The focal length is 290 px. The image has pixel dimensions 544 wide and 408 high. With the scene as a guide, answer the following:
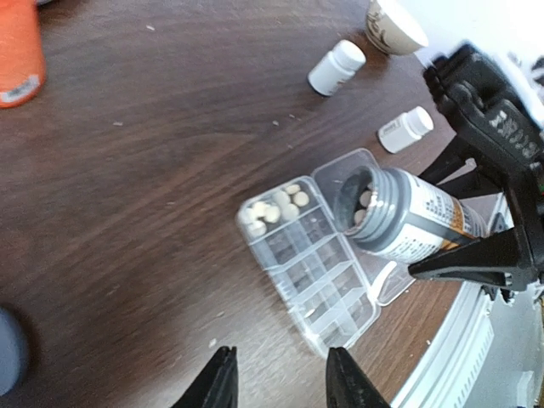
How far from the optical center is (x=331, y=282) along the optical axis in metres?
0.216

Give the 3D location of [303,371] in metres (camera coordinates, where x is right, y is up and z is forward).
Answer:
(0.017, -0.115, 0.185)

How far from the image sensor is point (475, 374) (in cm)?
28.5

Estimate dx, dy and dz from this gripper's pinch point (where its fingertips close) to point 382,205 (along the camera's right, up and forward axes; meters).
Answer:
(0.051, 0.057, 0.044)

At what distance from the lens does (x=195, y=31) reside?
23.1 centimetres

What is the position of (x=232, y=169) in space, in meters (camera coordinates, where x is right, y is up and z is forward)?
(-0.035, 0.032, 0.207)

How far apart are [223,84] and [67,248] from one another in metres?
0.177

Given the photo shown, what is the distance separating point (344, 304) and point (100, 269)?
0.175 meters

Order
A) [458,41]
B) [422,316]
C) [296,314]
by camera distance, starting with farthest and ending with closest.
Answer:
[458,41], [422,316], [296,314]

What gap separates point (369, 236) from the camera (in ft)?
0.481

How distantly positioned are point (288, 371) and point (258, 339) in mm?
34

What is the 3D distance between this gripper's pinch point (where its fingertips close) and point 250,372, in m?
0.093

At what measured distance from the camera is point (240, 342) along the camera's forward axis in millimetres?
171

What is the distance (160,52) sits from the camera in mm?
206

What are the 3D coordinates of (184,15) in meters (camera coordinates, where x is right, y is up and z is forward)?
(-0.097, 0.199, 0.231)

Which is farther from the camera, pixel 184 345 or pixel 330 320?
pixel 330 320

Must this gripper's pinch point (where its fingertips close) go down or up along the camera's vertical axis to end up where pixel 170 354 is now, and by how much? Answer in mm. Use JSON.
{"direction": "down", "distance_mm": 32}

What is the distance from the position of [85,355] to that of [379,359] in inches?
8.92

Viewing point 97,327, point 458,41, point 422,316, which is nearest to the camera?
point 97,327

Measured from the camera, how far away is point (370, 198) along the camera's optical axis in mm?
147

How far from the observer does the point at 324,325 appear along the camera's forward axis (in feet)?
0.652

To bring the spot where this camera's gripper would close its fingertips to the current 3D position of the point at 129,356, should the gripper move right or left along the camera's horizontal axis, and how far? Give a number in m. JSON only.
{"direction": "left", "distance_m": 0.088}

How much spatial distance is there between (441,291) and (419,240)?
0.203m

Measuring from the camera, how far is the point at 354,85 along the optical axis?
32.3 centimetres

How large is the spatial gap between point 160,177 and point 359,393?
169mm

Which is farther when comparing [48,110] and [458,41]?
[458,41]

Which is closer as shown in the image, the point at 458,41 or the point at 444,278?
the point at 444,278
